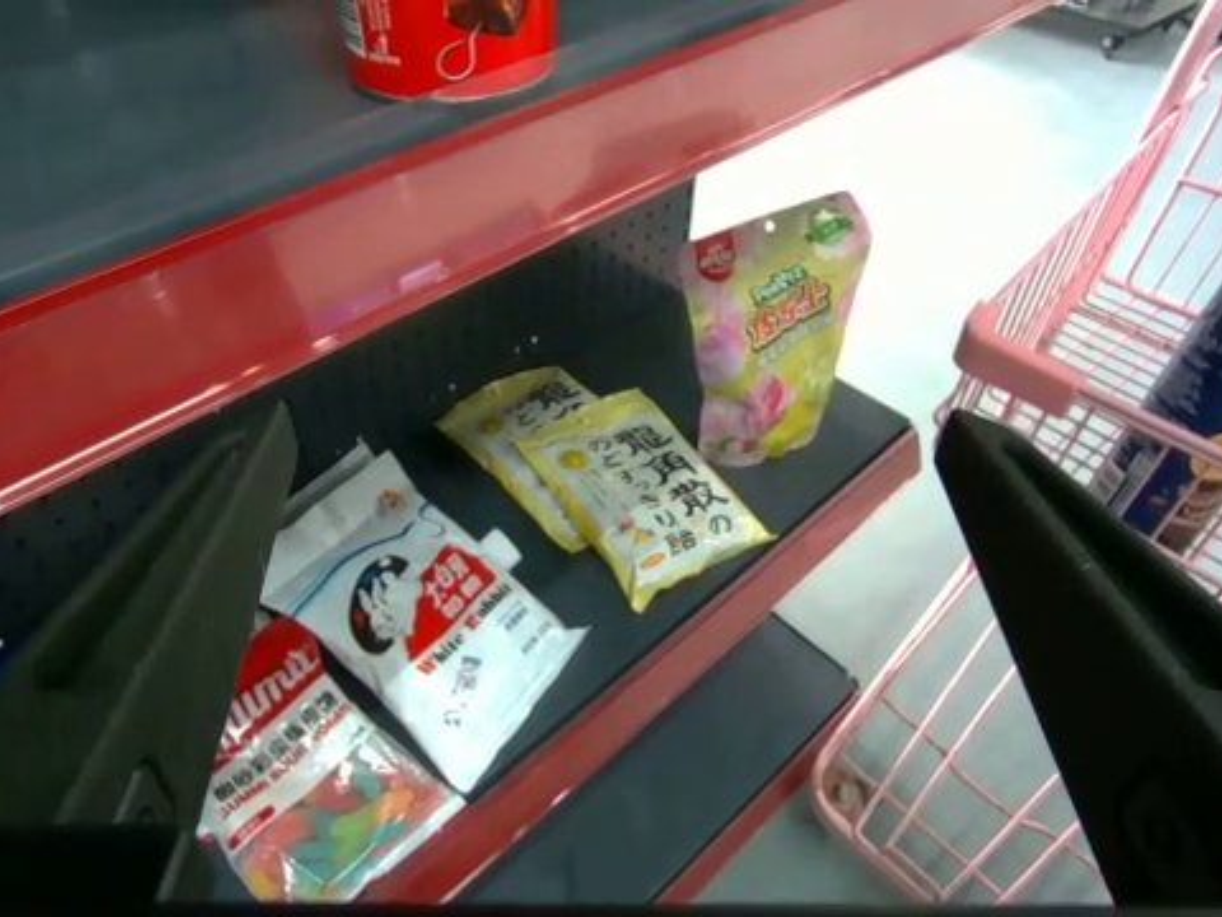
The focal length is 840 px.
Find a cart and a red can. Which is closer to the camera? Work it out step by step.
Cart: at (935, 788), depth ≈ 98.4 cm
Red can: at (449, 49), depth ≈ 23.5 cm
Depths: 23.5 < 98.4
Answer: red can
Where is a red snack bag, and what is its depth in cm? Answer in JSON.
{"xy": [324, 803], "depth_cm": 49.3}
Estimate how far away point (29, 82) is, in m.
0.28
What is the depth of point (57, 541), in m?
0.56
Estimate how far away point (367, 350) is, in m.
0.66
